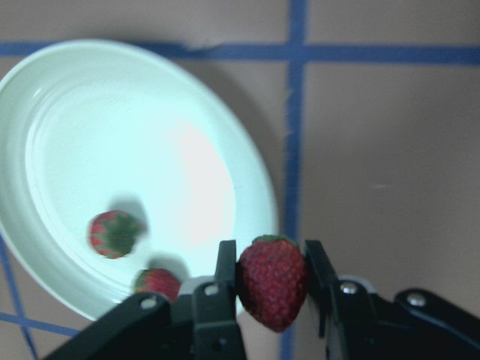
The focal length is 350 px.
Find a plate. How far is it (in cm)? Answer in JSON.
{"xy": [109, 127], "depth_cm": 22.4}
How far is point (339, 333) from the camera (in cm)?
9.2
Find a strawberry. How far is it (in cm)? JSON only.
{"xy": [272, 266], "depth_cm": 13.4}
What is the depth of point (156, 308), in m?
0.106
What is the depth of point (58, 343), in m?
0.322
